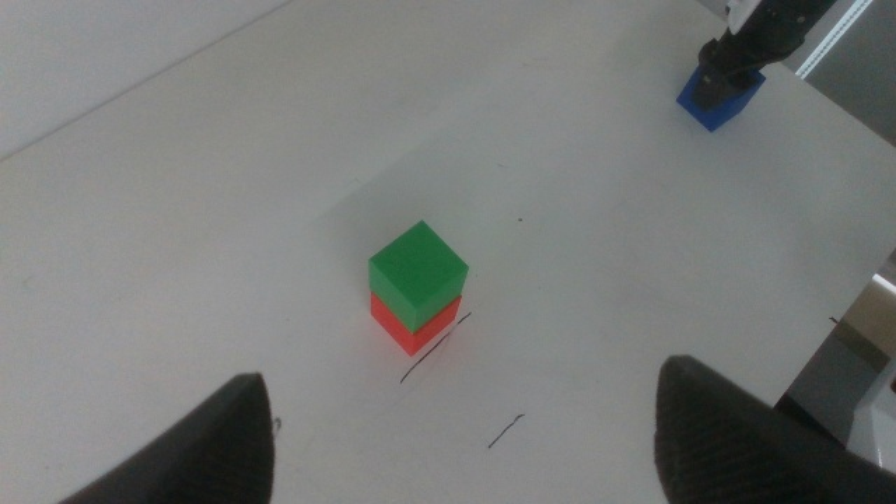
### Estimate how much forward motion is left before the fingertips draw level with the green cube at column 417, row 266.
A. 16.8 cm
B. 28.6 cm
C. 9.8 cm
B

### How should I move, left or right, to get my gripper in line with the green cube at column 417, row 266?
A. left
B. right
A

